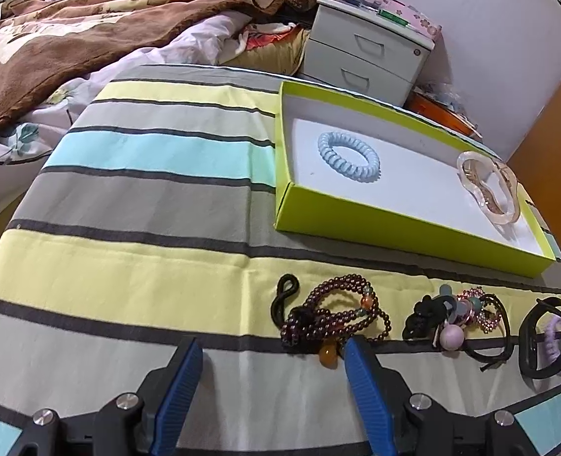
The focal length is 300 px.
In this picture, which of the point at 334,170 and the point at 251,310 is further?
the point at 334,170

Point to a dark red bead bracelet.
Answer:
(333,314)

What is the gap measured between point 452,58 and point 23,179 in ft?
5.006

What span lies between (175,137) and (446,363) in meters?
0.236

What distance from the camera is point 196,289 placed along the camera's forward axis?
0.454ft

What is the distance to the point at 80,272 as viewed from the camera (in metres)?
0.126

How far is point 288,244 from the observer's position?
169 millimetres

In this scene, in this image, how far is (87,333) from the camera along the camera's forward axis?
0.359 ft

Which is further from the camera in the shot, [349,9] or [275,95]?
[349,9]

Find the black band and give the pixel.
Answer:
(543, 343)

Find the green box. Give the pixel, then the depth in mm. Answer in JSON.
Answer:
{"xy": [400, 234], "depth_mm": 174}

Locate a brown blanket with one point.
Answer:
[30, 57]

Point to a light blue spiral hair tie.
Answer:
(348, 156)

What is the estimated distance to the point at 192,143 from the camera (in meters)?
0.210

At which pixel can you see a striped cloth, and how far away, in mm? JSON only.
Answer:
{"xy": [158, 259], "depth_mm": 143}

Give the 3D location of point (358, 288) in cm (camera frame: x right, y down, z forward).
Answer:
(4.1, 3.1, 15.3)

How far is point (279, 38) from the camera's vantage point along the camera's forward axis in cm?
85.2

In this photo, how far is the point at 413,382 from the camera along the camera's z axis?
0.133 meters

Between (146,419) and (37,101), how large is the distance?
457mm

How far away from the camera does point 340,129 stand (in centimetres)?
27.2

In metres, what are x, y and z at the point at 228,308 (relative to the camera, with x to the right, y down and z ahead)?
(-0.024, 0.037, 0.136)

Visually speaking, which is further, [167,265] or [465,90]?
[465,90]

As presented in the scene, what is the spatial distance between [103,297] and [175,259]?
41 millimetres
